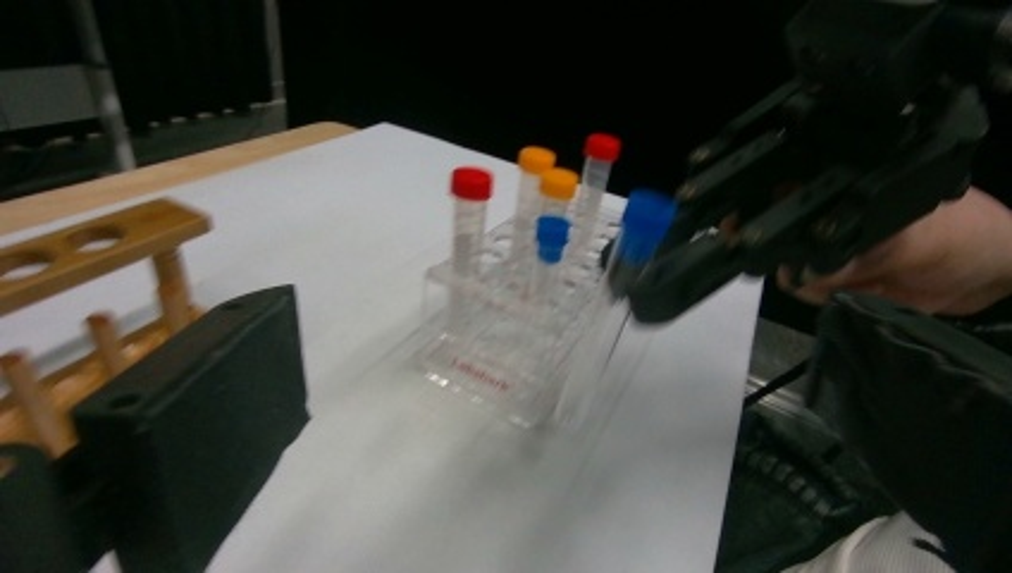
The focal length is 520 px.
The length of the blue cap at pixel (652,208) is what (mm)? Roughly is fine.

26 mm, roughly.

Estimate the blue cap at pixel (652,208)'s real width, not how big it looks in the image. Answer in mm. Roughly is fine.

roughly 14 mm

